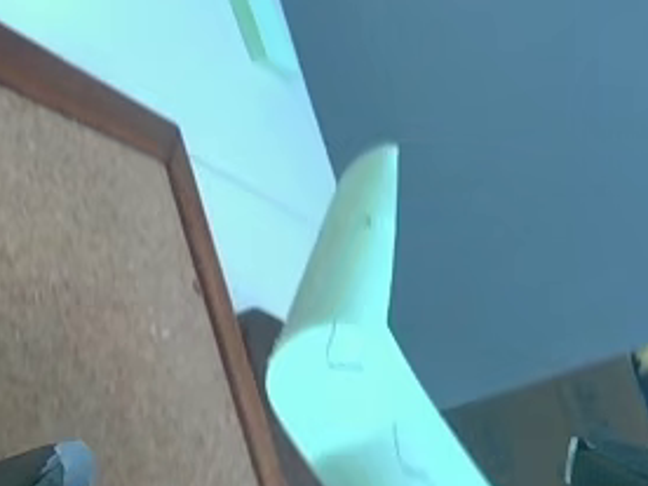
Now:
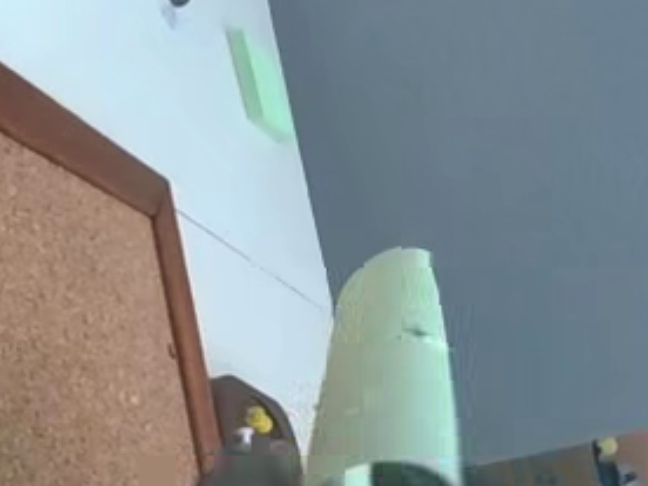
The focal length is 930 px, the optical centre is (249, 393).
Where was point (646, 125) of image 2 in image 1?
out of view
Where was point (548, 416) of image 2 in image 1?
[578, 327]
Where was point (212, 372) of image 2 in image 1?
[237, 305]
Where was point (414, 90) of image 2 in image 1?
[417, 15]
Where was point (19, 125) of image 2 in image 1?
[32, 84]
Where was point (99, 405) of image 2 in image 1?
[133, 338]
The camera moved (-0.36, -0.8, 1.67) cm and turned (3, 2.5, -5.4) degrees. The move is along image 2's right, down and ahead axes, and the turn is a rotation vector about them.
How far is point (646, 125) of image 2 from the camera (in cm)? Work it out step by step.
In image 1: out of view, so can't triangulate
Depth ~ 64.2 cm
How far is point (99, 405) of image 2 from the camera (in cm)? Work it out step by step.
In image 1: (133, 338)
Lens distortion: small
Without the rotation = (133, 338) rotated by (-3, -2.5, 5.4) degrees = (95, 374)
Disparity in y = 374 - 405 = -31 px
Pixels from centre = 374 - 393 = -19 px
Depth = (focal length * move down - pixels from centre * move ahead) / disparity = (930 * (-0.8) - (-19) * 1.67) / (-31) = (-744 - (-31.73)) / (-31) = -712.27 / (-31) = 23.0 cm
